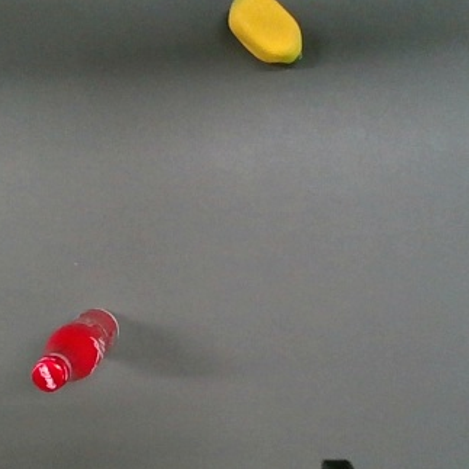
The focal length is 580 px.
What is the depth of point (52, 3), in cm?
59.8
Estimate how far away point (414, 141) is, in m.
0.592
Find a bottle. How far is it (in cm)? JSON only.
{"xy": [73, 352], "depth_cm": 49.4}
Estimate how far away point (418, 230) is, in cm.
60.1
